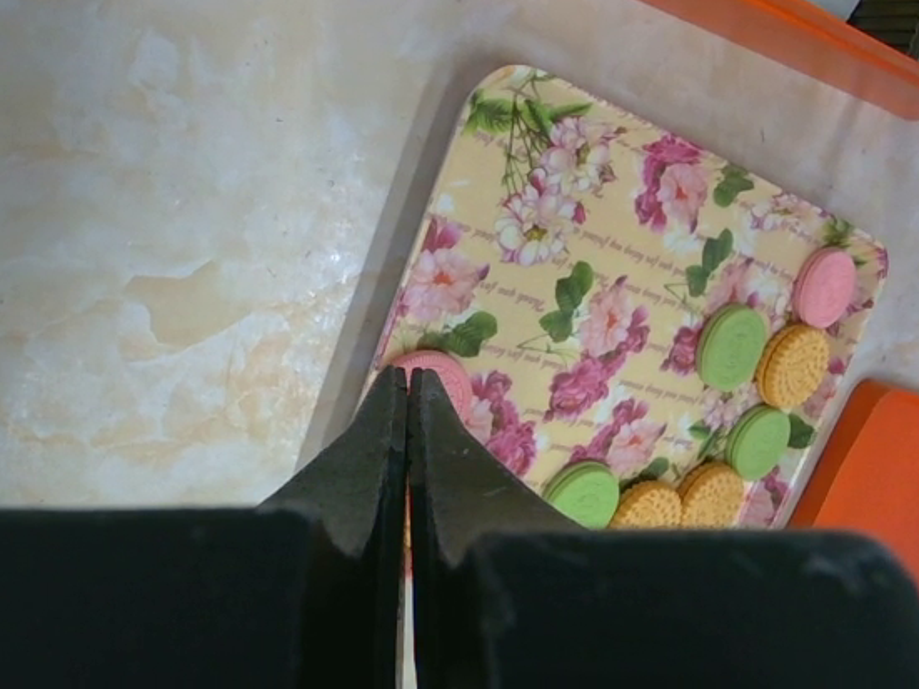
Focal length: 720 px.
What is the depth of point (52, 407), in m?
0.236
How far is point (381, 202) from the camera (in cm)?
26.8
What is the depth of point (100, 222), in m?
0.226
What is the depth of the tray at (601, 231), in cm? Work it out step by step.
Real size: about 16.3 cm
Edges: (553, 475), (695, 146)
Size in the image = sqrt((695 - 553)^2 + (475 - 146)^2) = 358 px
Distance = focal length * real size / size in the image = 720 * 16.3 / 358 = 32.8 cm
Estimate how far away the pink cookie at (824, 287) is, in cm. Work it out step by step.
Real size: about 4.3 cm
Edges: (812, 325), (837, 249)
Size in the image = sqrt((837 - 812)^2 + (325 - 249)^2) = 80 px
Distance = focal length * real size / size in the image = 720 * 4.3 / 80 = 38.7 cm
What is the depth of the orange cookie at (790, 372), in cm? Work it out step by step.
Real size: about 4.8 cm
Edges: (777, 407), (810, 325)
Size in the image = sqrt((810 - 777)^2 + (407 - 325)^2) = 88 px
Distance = focal length * real size / size in the image = 720 * 4.8 / 88 = 39.3 cm
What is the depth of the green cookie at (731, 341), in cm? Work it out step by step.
Real size: about 4.3 cm
Edges: (713, 385), (747, 307)
Size in the image = sqrt((747 - 713)^2 + (385 - 307)^2) = 85 px
Distance = focal length * real size / size in the image = 720 * 4.3 / 85 = 36.4 cm
